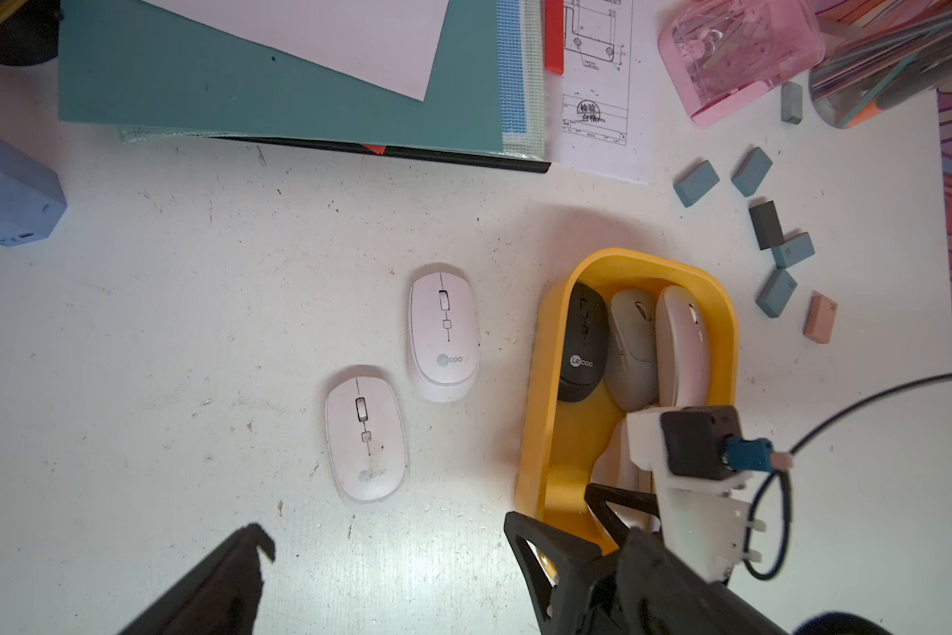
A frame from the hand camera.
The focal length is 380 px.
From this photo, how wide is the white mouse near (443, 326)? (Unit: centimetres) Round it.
6cm
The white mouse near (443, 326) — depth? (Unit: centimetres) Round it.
30cm
